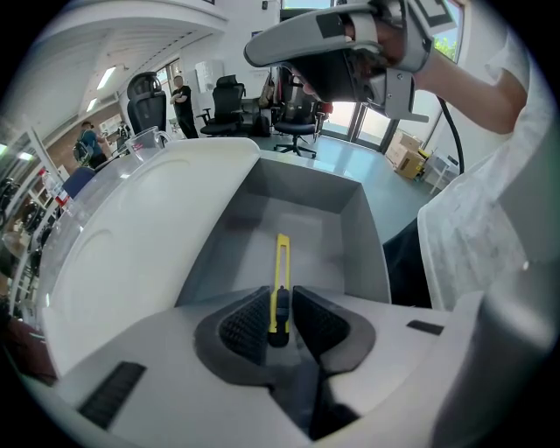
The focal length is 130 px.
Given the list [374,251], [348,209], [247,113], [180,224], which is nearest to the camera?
[180,224]

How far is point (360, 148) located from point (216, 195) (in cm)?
331.5

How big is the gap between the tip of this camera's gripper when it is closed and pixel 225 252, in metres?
0.069

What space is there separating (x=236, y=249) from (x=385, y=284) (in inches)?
5.02

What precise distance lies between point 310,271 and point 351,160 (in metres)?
2.467

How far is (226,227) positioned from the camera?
0.142m

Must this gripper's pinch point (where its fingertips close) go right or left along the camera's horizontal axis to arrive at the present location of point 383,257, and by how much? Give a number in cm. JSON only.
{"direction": "right", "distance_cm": 6.5}

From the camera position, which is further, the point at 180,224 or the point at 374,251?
the point at 374,251

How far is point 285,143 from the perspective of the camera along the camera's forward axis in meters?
2.151

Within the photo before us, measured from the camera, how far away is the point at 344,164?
6.056 ft

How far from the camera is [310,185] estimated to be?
0.151 m

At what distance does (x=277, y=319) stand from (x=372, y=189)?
1991 mm

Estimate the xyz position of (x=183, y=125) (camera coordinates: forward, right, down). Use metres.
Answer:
(1.885, -1.893, -1.937)

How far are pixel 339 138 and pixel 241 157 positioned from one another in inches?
131.56

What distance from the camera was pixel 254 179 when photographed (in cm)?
15.8

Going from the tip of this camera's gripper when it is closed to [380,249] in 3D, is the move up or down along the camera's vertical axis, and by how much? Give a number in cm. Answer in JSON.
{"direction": "up", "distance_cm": 3.5}

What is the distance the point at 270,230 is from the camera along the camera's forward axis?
5.74 inches

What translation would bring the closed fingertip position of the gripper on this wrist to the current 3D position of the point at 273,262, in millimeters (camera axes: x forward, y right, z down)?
(13, -14, -16)

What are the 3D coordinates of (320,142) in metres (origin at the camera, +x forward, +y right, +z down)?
(2.330, 0.814, -1.638)

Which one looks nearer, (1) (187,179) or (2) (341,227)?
(1) (187,179)

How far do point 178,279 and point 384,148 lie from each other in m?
3.643

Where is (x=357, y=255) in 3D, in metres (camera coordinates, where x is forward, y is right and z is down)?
(0.111, 0.072, 0.029)

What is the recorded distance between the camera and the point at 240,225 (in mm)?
145

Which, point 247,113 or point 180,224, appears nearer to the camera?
point 180,224

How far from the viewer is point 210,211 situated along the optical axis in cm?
7.4

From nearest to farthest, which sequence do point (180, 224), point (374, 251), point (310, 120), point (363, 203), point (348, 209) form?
1. point (180, 224)
2. point (374, 251)
3. point (363, 203)
4. point (348, 209)
5. point (310, 120)

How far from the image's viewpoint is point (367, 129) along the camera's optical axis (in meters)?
2.193
